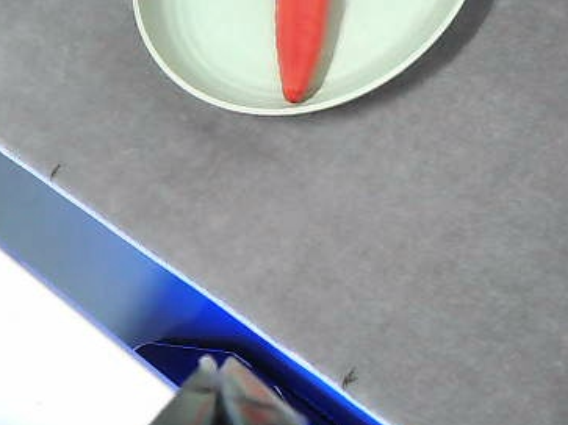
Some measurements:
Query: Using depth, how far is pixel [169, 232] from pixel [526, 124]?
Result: 19.6 cm
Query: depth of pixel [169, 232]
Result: 39.8 cm
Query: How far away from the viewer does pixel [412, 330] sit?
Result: 35.6 cm
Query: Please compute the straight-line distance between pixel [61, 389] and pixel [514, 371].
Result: 23.3 cm
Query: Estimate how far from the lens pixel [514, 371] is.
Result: 34.1 cm
